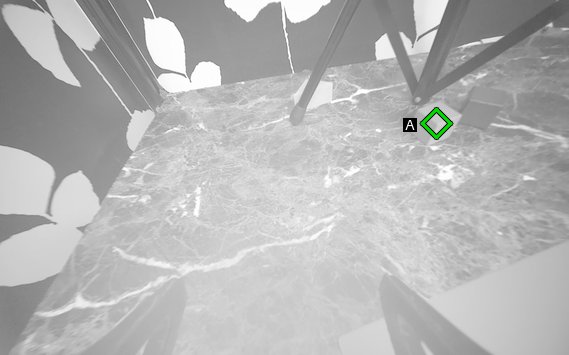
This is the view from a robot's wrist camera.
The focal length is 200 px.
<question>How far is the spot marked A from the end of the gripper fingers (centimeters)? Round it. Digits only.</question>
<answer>22</answer>
